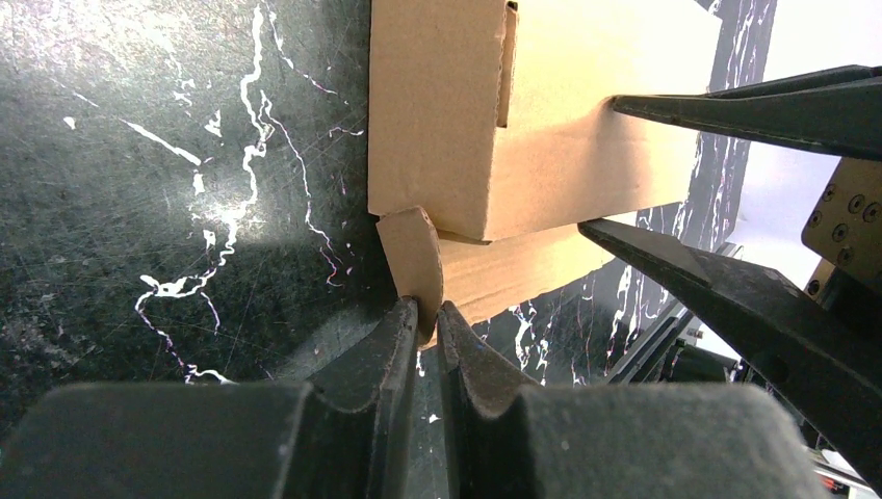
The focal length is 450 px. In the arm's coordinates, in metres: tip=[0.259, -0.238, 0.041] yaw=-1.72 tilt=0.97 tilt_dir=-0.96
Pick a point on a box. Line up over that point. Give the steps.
Box: pixel (540, 135)
Spot straight below the gripper: (375, 288)
Gap right in the picture ≈ 0.020 m
Gap up in the picture ≈ 0.056 m
Picture right, in the arm's axes = (cos(yaw), sin(yaw)) = (cos(-1.72), sin(-1.72)) = (-0.149, -0.989)
Picture up, in the arm's axes = (-sin(yaw), cos(yaw)) = (0.989, -0.149)
Move = gap right × picture right + gap up × picture up = 0.020 × (-0.149, -0.989) + 0.056 × (0.989, -0.149) = (0.052, -0.028) m
New position = tip + move = (0.259, -0.238) + (0.052, -0.028) = (0.311, -0.266) m
Distance to move = √(0.052² + (-0.028)²) = 0.059 m
Lined up to begin with (within 0.02 m)? 0.059 ≥ 0.02, so no
